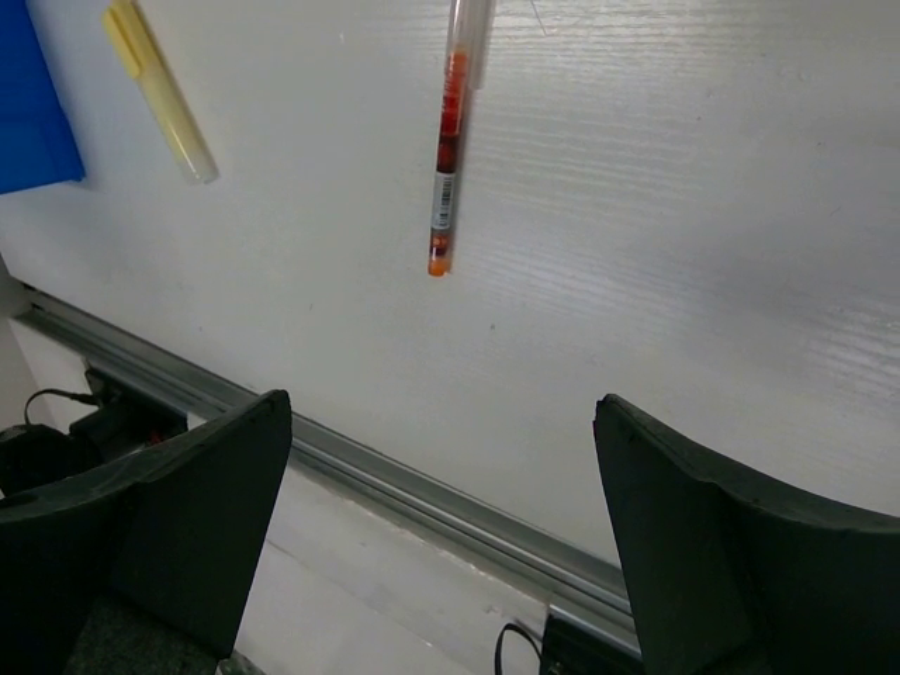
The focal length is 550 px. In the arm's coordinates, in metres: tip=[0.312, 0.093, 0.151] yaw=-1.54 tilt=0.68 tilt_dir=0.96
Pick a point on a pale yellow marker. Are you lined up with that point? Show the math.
Pale yellow marker: pixel (123, 21)
Spot straight below the gripper: (615, 258)
Error right in the picture ≈ -0.327 m
Error up in the picture ≈ 0.100 m
Picture right, in the arm's axes = (cos(yaw), sin(yaw)) = (cos(-1.54), sin(-1.54)) = (0.031, -1.000)
Picture up, in the arm's axes = (-sin(yaw), cos(yaw)) = (1.000, 0.031)
Move = error right × picture right + error up × picture up = -0.327 × (0.031, -1.000) + 0.100 × (1.000, 0.031) = (0.090, 0.330) m
New position = tip + move = (0.312, 0.093) + (0.090, 0.330) = (0.402, 0.423) m
Distance to move = √(0.090² + 0.330²) = 0.342 m
Lined up (within 0.02 m)? 0.342 ≥ 0.02, so no
